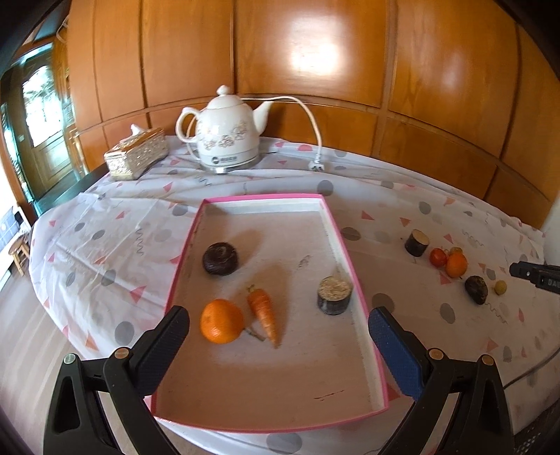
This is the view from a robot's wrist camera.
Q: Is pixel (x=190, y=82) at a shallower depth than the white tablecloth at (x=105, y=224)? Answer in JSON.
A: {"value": false}
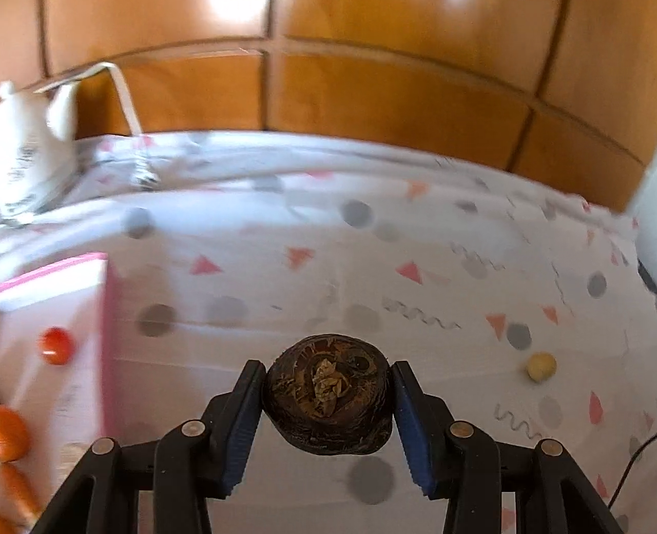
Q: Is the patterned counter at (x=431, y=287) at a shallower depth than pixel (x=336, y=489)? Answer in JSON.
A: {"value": false}
